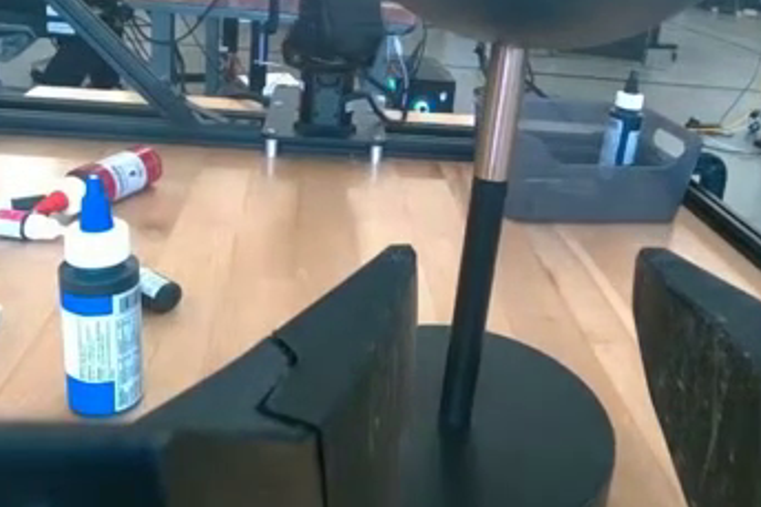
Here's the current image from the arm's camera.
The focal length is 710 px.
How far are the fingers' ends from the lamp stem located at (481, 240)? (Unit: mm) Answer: around 197 mm
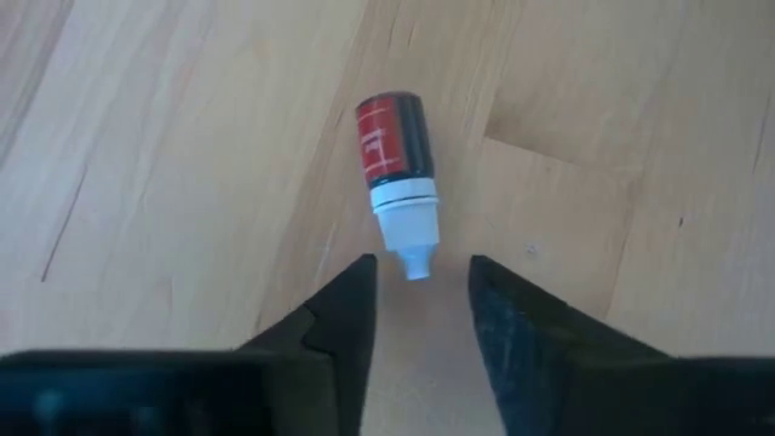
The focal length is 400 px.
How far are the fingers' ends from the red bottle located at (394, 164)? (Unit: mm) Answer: around 35 mm
